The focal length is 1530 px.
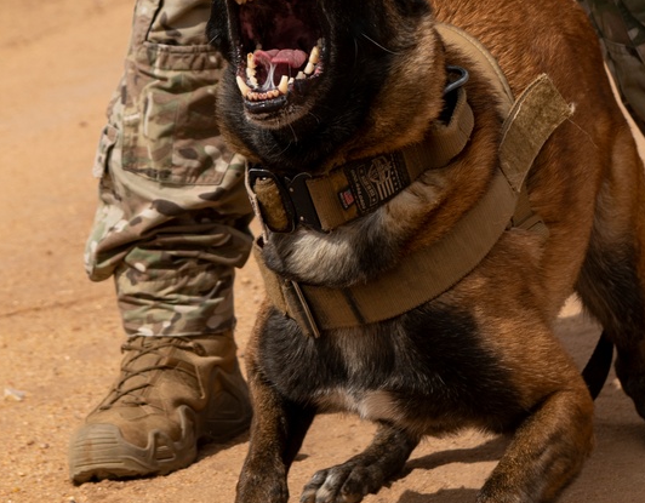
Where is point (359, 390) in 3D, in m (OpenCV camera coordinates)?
(0.08, 0.29, 3.19)

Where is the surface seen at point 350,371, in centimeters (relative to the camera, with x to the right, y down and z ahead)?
(6, 25, 320)

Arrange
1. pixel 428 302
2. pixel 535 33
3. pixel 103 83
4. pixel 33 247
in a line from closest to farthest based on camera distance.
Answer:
pixel 428 302 → pixel 535 33 → pixel 33 247 → pixel 103 83

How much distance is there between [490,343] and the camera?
3121 mm

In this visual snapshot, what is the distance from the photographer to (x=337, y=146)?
10.1 feet

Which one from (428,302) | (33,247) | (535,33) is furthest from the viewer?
(33,247)

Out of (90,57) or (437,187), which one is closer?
(437,187)

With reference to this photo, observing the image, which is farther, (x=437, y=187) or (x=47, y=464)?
(x=47, y=464)

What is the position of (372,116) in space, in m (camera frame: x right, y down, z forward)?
(0.10, -0.27, 3.09)

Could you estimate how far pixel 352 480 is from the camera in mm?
3606

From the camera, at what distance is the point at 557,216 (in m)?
3.49

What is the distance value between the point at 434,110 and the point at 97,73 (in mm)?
5378

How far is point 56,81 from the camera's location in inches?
324

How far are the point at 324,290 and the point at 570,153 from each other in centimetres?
79

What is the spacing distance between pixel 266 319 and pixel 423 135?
22.7 inches

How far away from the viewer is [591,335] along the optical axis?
179 inches

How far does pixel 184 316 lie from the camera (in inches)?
160

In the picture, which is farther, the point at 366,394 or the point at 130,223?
the point at 130,223

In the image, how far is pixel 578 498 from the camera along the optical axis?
3.42m

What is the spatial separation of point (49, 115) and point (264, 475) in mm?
4669

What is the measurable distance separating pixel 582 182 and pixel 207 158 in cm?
97

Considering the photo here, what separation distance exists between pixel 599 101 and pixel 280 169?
105 centimetres

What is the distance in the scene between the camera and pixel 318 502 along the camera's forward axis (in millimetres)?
3604
